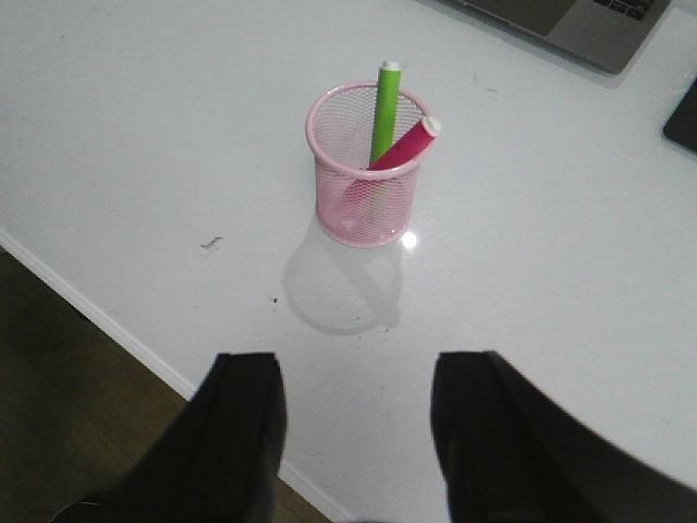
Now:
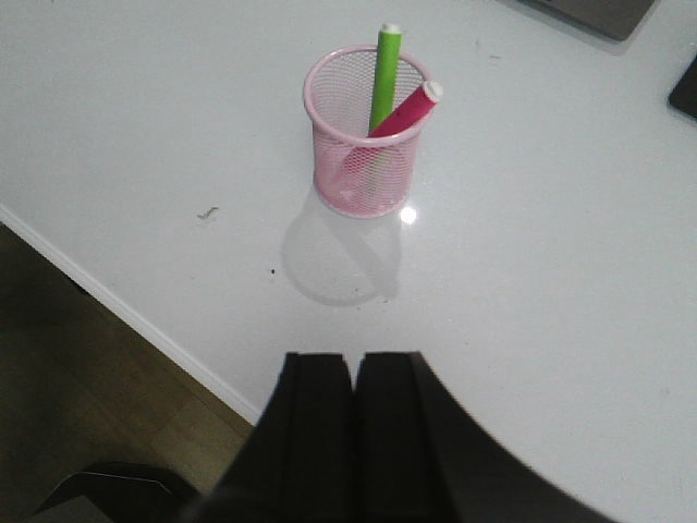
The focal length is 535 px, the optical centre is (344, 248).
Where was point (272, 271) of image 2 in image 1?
[274, 300]
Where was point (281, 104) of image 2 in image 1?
[284, 135]
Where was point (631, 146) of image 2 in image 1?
[627, 177]
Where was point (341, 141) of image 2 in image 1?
[342, 173]
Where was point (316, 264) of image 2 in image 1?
[318, 293]
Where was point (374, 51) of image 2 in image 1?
[374, 87]
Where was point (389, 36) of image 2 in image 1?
[389, 73]
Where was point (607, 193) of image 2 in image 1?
[604, 223]
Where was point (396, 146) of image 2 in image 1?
[397, 178]
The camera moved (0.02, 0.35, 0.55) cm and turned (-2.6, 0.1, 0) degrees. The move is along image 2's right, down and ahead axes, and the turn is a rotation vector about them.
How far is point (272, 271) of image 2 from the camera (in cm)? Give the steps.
Same point in image 1: (274, 300)
Lens distortion: small
Without the rotation = (274, 300) rotated by (2.6, -0.1, 0) degrees = (273, 276)
Parallax in y = 276 - 271 = 5 px, too small to triangulate
Depth by eye ≈ 40.5 cm
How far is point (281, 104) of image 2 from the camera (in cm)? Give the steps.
Same point in image 1: (284, 135)
Lens distortion: small
Without the rotation = (284, 135) rotated by (2.6, -0.1, 0) degrees = (282, 109)
Parallax in y = 109 - 104 = 5 px, too small to triangulate
Depth by eye ≈ 48.6 cm
